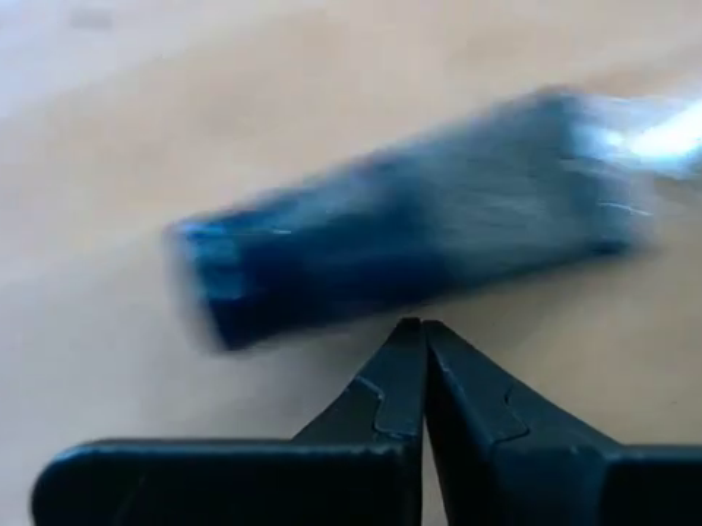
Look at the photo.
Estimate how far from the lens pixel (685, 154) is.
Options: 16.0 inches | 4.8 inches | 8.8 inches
4.8 inches
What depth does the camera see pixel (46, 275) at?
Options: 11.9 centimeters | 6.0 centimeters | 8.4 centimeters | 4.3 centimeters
11.9 centimeters
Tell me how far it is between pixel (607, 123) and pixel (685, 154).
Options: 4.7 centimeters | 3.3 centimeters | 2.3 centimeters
2.3 centimeters
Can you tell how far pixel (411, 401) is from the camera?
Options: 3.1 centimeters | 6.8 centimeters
6.8 centimeters
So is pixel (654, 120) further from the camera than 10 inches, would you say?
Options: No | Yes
No
